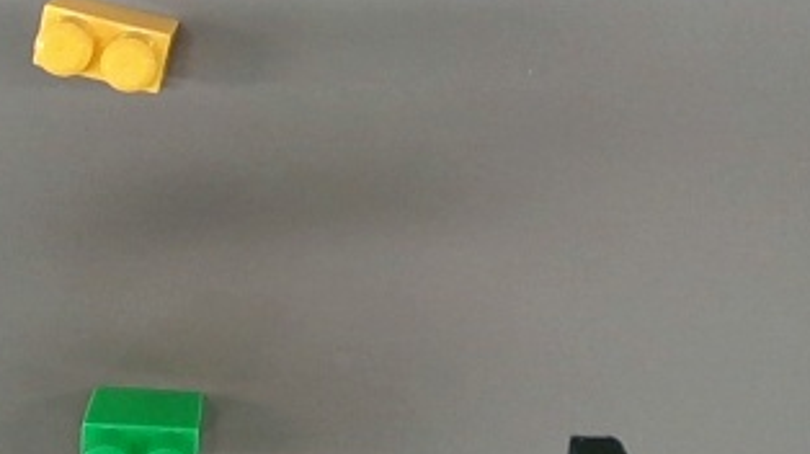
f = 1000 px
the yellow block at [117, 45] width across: 4 centimeters
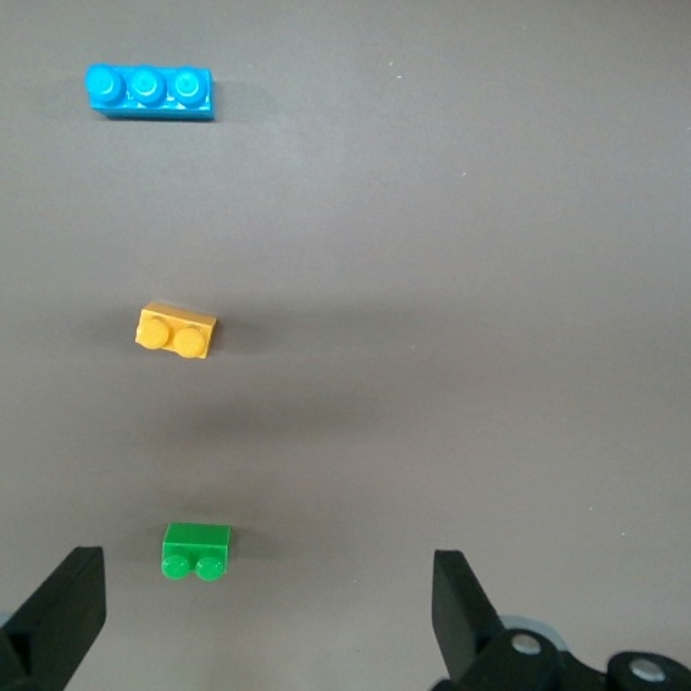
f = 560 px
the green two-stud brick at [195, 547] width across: 6 centimeters
